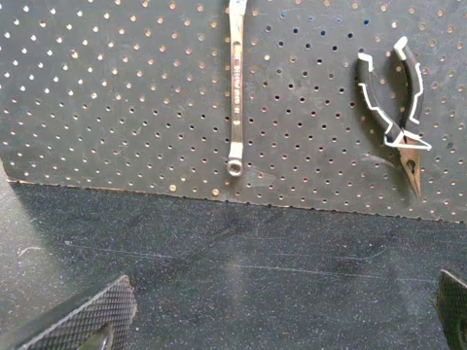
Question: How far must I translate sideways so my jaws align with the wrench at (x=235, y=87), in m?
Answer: 0.058 metres to the left.

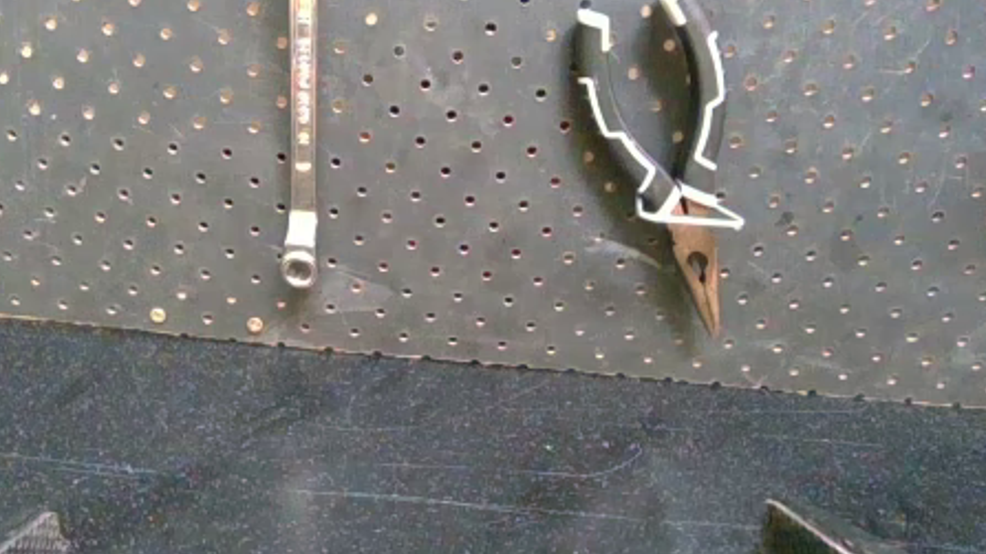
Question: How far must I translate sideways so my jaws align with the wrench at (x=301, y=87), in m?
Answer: 0.058 metres to the left.

